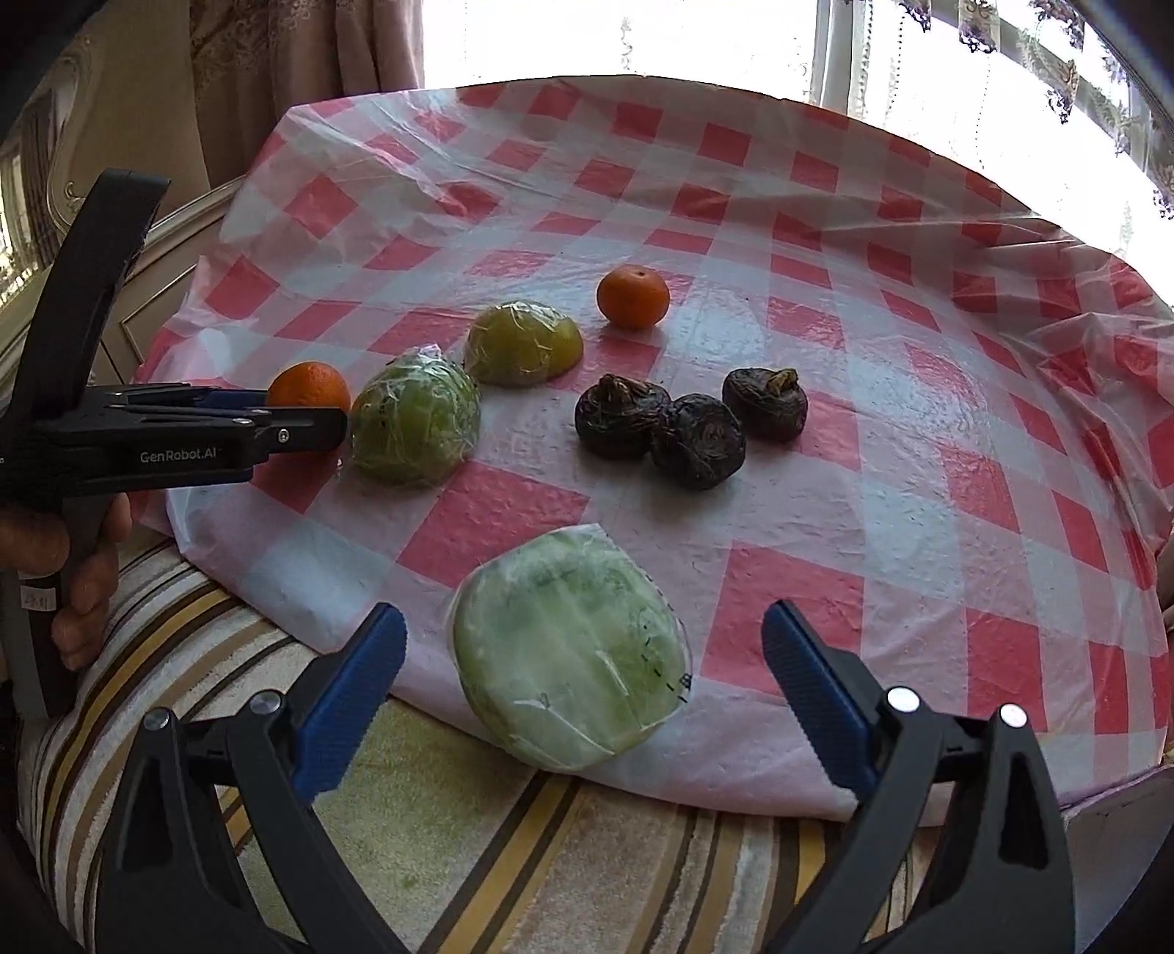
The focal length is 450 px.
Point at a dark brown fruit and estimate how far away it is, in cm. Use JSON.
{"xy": [698, 442], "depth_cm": 16.4}
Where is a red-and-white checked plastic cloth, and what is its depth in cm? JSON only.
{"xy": [963, 514], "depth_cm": 16.6}
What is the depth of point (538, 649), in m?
0.10
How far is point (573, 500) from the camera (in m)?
0.17
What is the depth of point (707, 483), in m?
0.17
